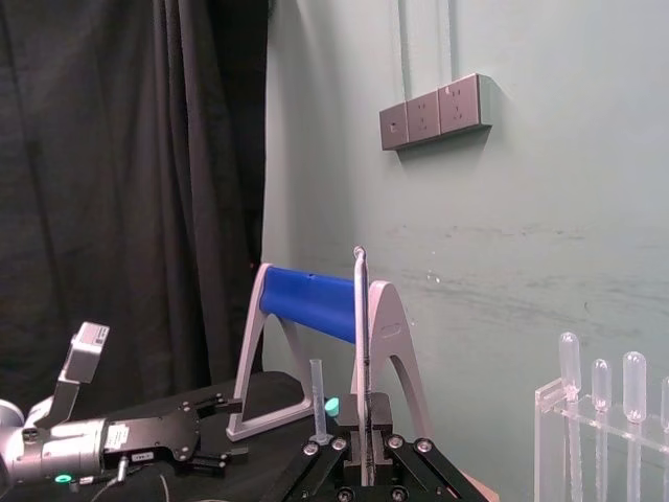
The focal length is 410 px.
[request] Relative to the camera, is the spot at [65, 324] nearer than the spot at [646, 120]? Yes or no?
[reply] No
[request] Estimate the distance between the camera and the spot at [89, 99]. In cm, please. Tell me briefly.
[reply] I'd estimate 112.0 centimeters.
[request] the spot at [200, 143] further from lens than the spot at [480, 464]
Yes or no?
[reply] Yes
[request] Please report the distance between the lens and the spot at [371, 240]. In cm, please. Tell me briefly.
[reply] Close to 104.9 centimeters.
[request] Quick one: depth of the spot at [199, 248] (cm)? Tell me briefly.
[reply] Approximately 100.2 centimeters.
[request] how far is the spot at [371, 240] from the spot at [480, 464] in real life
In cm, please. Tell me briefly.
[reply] I'd say 55.4 centimeters.
